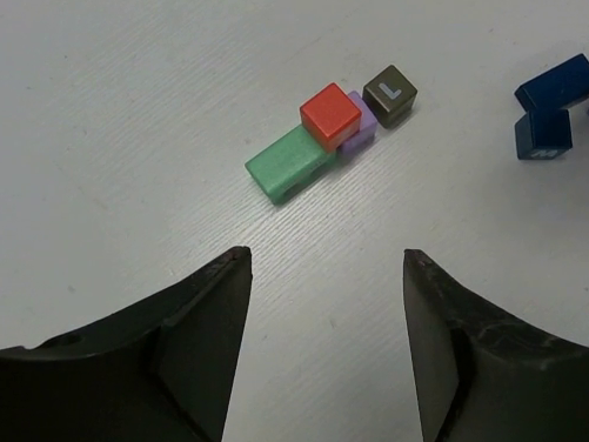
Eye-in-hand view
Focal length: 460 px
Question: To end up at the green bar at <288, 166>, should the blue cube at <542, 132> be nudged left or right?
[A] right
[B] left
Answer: B

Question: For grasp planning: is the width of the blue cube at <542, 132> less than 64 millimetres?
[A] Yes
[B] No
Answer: A

